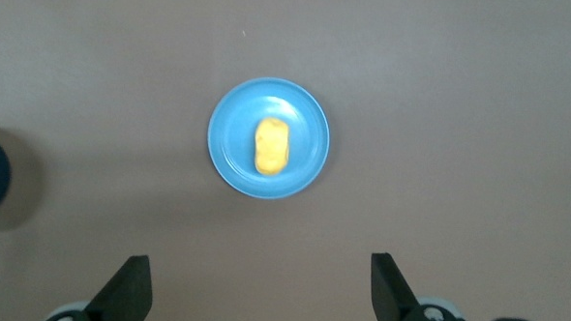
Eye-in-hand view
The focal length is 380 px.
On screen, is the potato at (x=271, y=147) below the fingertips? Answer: No.
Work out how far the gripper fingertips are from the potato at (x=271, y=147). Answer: About 41.8 centimeters straight-line.
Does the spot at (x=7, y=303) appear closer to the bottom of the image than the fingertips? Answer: Yes.
